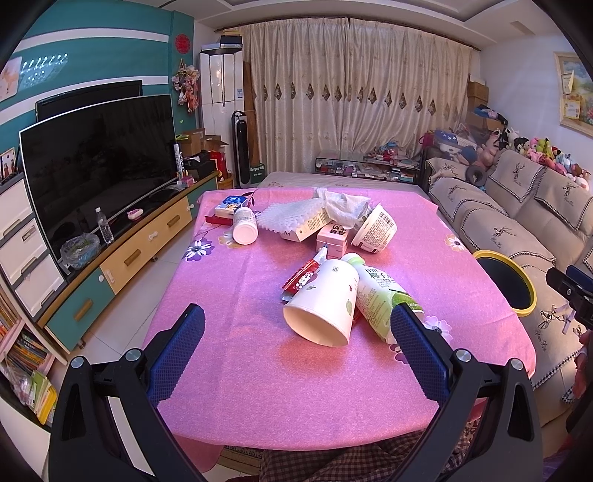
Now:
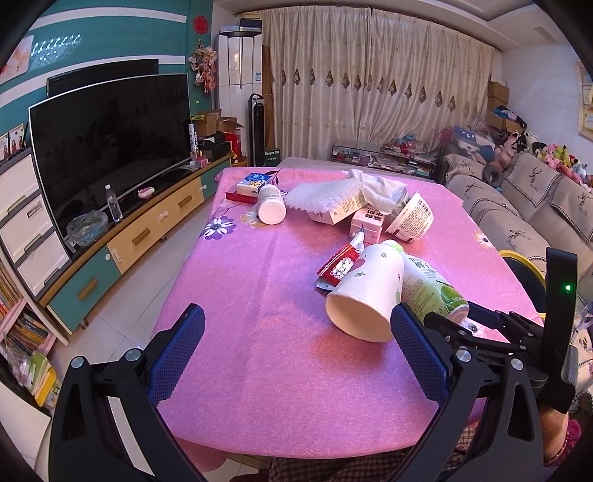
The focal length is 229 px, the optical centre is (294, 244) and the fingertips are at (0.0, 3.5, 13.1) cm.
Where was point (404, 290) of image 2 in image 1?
[360, 299]
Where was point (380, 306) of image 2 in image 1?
[329, 315]
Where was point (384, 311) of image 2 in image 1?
[332, 319]
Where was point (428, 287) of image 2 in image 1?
[380, 295]
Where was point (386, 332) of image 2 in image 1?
[341, 337]
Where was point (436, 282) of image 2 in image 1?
[388, 291]
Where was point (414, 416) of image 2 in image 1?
[371, 414]
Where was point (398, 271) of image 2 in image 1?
[350, 283]
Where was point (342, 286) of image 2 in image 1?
[295, 299]
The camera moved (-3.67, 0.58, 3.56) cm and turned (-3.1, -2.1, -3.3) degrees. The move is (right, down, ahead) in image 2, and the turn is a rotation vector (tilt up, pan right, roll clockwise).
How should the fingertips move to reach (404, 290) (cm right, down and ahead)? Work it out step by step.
Same point in image 1: (360, 299)
Lens distortion: too large to triangulate
Depth ≈ 23.0 cm
Right of the camera ≈ 12.3 cm
Down from the camera ≈ 5.1 cm
Offset = (right, down, depth) - fingertips = (12.3, 5.1, 23.0) - (0.0, 3.5, 13.1) = (12.3, 1.6, 9.9) cm
Between the fingers? no
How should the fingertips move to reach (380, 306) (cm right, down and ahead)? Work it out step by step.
Same point in image 1: (329, 315)
Lens distortion: too large to triangulate
Depth ≈ 18.4 cm
Right of the camera ≈ 7.4 cm
Down from the camera ≈ 5.4 cm
Offset = (right, down, depth) - fingertips = (7.4, 5.4, 18.4) - (0.0, 3.5, 13.1) = (7.4, 1.9, 5.3) cm
Between the fingers? no
